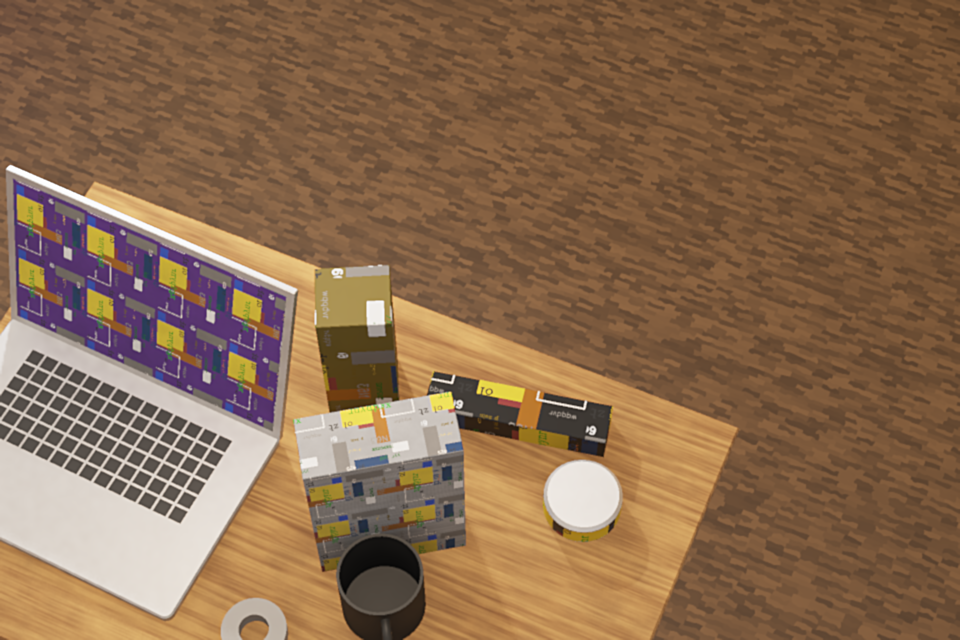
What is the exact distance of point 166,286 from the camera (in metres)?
1.898

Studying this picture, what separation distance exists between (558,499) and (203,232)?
0.554 m

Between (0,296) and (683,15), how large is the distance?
4.582 feet

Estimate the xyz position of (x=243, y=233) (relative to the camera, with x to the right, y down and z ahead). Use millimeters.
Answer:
(-427, -156, 3198)

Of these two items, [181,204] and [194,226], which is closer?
[194,226]

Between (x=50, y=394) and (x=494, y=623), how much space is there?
56.5 cm

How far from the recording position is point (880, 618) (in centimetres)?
282.5

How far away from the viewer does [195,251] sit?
1.849 metres

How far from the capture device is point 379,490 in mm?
1751

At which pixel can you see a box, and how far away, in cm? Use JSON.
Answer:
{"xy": [526, 414], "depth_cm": 195.2}

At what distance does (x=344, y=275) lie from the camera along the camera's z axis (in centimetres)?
185.2

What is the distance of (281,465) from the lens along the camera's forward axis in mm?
1962

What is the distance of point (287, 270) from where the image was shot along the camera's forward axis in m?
2.090

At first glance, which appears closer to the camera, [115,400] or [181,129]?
[115,400]

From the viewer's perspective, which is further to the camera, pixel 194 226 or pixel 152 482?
pixel 194 226

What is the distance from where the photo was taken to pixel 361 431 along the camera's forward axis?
1723 mm

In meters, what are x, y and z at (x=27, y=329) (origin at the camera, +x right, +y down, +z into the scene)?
(-0.520, 0.011, 2.037)

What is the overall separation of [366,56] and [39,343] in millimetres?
1502
